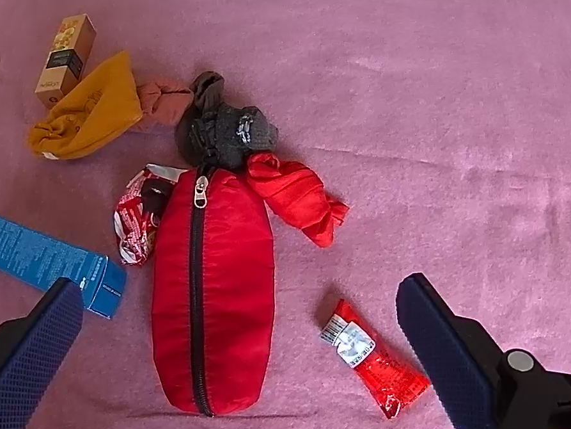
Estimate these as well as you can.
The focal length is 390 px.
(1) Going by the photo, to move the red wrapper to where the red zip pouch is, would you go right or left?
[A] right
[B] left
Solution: [B]
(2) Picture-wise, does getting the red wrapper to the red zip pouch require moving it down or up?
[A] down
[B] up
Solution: [B]
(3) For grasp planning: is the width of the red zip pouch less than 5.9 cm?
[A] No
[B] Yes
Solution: [A]
